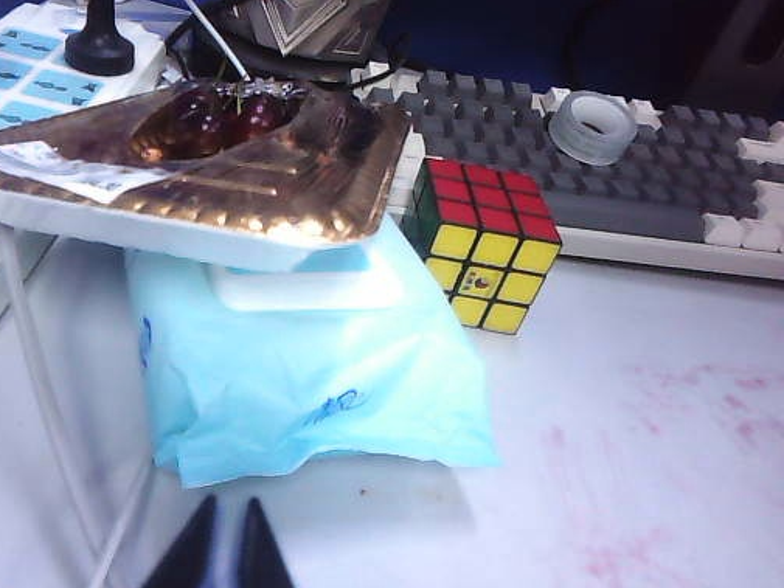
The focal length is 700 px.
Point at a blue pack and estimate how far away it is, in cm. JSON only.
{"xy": [258, 390], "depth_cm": 22.0}
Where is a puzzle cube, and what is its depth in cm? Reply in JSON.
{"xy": [478, 222], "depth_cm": 31.0}
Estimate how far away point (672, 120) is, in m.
0.47
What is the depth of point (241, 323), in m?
0.23
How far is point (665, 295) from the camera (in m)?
0.39
